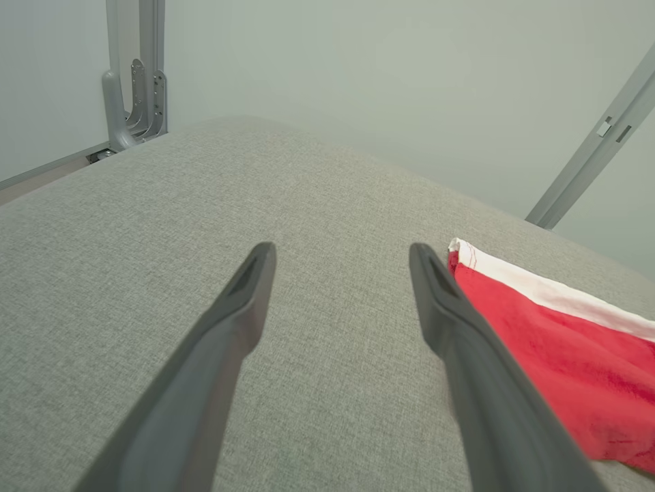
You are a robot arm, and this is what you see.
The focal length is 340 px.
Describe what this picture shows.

Two dark gripper fingers reach over a grey fabric-covered surface with a red and white piece of cloth on the right and pale panels with metal frames behind.

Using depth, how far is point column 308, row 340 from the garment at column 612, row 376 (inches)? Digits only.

8.2

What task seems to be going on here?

Probably picking up or folding cloth.

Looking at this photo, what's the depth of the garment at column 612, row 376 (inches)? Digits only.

8.6

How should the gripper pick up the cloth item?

Pinch a raised fold or edge of the fabric gently, then lift it slowly so it doesn't slip or snag.

